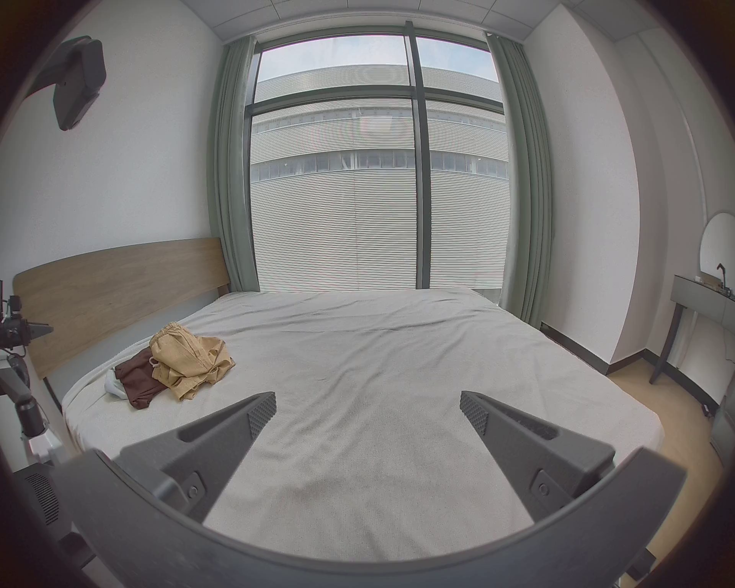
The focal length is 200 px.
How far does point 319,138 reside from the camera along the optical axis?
1320 mm

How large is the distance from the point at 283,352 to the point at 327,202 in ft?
4.01

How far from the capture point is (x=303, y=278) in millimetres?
1609

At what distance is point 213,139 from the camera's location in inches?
43.58

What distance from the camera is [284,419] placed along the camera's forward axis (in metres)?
0.40

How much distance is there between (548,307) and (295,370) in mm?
1917

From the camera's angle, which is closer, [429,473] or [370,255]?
[429,473]

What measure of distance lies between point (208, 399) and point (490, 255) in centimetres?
188.5

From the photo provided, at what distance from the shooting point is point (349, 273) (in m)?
1.61

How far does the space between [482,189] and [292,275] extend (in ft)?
5.61

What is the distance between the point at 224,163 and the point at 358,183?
109.8 cm

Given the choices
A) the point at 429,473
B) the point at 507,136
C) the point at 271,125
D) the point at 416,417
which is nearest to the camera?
the point at 429,473

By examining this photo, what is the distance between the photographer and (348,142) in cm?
133.5

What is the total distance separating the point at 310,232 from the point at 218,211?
795 millimetres

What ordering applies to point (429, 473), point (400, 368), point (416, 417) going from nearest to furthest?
point (429, 473) → point (416, 417) → point (400, 368)

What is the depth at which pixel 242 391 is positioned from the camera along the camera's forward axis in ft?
1.54

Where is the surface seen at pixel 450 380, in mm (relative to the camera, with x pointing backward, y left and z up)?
(-501, -232, -239)

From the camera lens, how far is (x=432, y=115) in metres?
1.20

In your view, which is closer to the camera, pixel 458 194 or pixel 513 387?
pixel 513 387

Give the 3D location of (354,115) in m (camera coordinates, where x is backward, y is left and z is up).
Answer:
(-1.270, 0.106, 1.461)

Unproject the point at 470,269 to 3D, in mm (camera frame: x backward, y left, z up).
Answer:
(-1491, -834, 201)

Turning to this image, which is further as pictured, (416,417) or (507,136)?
(507,136)

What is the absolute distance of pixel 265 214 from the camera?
4.856ft
